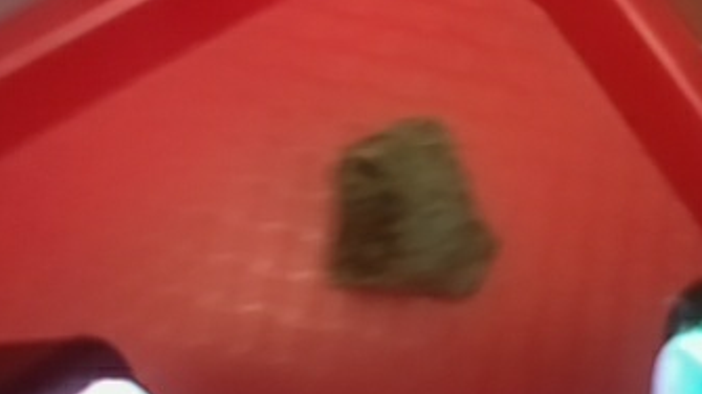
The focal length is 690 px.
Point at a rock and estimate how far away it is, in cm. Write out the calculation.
Location: (405, 214)
Opposite edges: (334, 202), (479, 210)
Size in the image = sqrt((479 - 334)^2 + (210 - 202)^2) = 145 px
Actual size ≈ 2.5 cm
Depth = focal length * actual size / size in the image = 690 * 2.5 / 145 = 11.9 cm
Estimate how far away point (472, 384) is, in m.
0.139
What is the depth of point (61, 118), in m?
0.144
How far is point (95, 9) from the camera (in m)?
0.138
